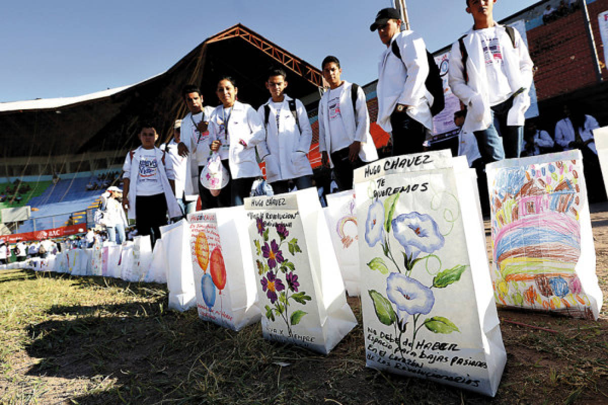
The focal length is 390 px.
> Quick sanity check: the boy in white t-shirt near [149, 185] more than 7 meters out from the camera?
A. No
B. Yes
A
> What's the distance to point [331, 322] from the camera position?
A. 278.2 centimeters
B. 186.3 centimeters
B
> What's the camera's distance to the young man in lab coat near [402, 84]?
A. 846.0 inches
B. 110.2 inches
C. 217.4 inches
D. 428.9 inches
B
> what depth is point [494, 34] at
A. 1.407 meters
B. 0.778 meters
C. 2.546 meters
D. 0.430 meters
C
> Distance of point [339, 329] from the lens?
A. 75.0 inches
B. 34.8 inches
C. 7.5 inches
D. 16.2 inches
A
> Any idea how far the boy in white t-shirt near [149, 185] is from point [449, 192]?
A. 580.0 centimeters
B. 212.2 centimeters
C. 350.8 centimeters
C
